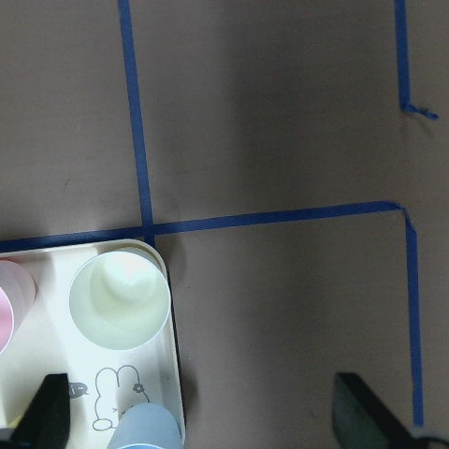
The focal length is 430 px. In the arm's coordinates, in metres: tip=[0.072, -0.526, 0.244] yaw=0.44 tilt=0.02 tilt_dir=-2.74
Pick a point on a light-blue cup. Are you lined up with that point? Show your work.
Light-blue cup: at (147, 426)
Going straight down, the gripper lands at: (190, 260)
Error right in the image ≈ -0.038 m
Error up in the image ≈ -0.132 m
Image right, in the arm's axes = (cos(yaw), sin(yaw)) = (cos(0.44), sin(0.44)) = (0.905, 0.426)
Image up, in the arm's axes = (-sin(yaw), cos(yaw)) = (-0.426, 0.905)
Move = error right × image right + error up × image up = -0.038 × (0.905, 0.426) + (-0.132) × (-0.426, 0.905) = (0.022, -0.136) m
Target = tip + move = (0.072, -0.526) + (0.022, -0.136) = (0.094, -0.662) m
Distance to move = √(0.022² + (-0.136)²) = 0.138 m
Lined up (within 0.02 m)? 0.138 ≥ 0.02, so no
